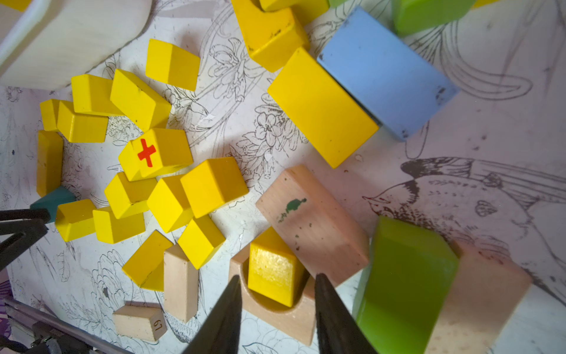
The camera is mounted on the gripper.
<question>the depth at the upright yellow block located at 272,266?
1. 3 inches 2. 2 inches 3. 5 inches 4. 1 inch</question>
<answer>3</answer>
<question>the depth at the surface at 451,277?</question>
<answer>3 inches</answer>
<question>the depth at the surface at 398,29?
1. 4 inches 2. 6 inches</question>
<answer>1</answer>
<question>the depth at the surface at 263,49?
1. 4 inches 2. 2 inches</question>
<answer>1</answer>
